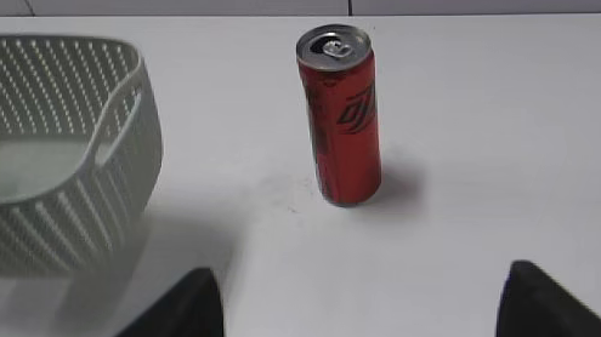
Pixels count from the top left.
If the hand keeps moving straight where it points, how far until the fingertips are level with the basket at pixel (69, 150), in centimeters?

34.1 centimeters

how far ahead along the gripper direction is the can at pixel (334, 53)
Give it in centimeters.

30.6 centimeters

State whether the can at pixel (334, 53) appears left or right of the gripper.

left

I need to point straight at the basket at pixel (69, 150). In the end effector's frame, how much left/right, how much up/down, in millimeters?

220 millimeters to the left, 91 millimeters down

